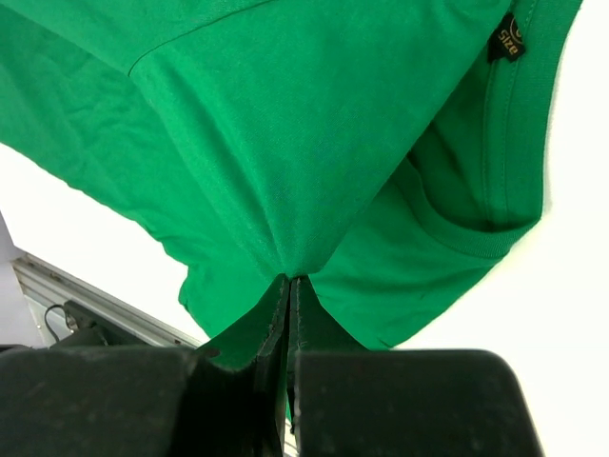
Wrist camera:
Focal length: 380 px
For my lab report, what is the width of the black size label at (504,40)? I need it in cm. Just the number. 1.3
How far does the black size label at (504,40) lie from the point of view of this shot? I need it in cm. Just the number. 16.8
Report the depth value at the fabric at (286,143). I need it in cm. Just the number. 18.1
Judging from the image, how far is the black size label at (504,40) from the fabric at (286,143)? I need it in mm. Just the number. 109
